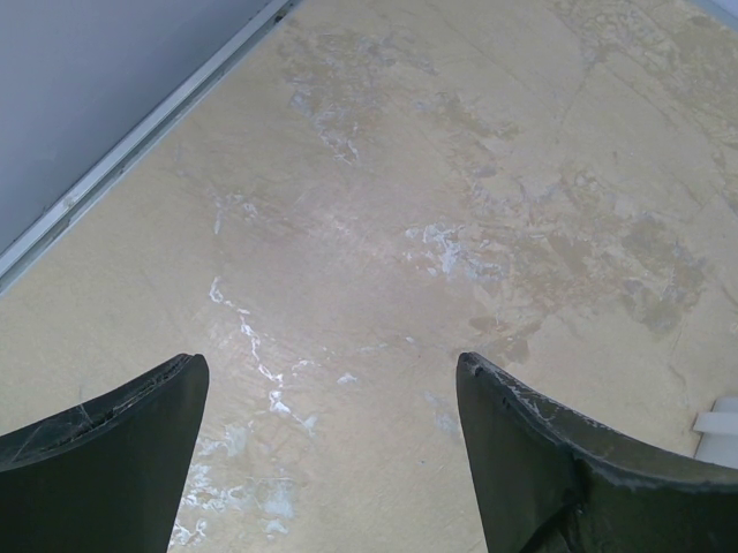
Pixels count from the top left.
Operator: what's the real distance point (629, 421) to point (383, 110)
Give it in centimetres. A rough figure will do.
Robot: Somewhere around 29 cm.
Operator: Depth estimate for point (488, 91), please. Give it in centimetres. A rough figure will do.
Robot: Looks like 41 cm.
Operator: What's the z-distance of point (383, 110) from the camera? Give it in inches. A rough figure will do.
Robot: Around 15 in.
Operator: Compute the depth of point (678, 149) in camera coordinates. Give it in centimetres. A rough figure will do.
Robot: Around 42 cm.
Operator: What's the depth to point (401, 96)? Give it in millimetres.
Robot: 399 mm.
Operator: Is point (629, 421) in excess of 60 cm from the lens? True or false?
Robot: False
